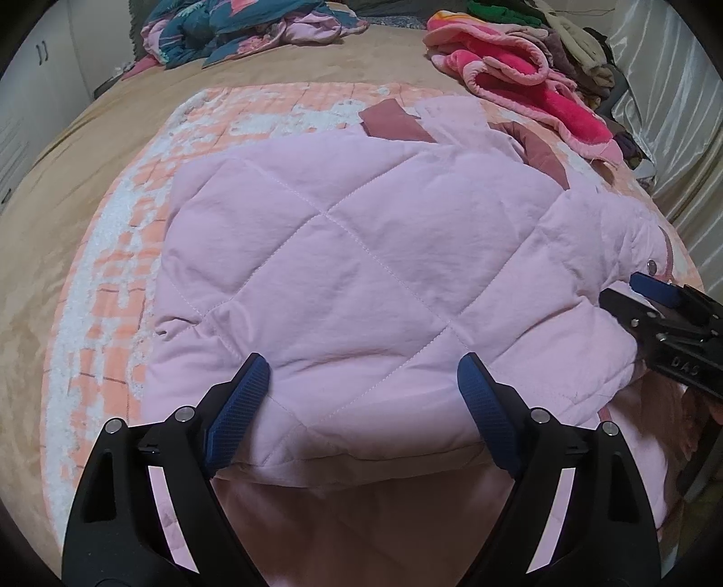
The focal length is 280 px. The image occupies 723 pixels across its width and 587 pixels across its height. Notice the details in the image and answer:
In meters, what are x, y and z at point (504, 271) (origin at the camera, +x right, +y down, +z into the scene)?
(0.060, -0.007, 0.106)

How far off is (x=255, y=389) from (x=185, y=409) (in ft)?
0.084

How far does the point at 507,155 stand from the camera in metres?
0.260

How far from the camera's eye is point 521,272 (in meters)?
0.106

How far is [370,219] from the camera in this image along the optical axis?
0.114 meters

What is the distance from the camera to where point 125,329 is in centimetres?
15.1

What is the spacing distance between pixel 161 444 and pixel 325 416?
0.168 ft

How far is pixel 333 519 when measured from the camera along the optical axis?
0.097 metres

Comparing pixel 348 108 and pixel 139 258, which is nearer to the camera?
pixel 139 258

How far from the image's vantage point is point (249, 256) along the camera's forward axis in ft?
0.351

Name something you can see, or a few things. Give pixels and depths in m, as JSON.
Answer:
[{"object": "puffy pink quilted jacket", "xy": [361, 271], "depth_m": 0.103}]

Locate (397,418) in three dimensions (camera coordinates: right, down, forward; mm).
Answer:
(12, 41, 81)

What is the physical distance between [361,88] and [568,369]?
46.3 cm

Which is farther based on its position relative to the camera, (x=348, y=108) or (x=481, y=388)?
(x=348, y=108)

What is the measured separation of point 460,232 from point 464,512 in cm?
13.5

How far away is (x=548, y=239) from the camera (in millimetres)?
116

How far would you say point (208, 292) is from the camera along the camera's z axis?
0.101 m

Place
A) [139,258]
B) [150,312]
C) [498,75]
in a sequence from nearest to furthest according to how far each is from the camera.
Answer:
1. [150,312]
2. [139,258]
3. [498,75]
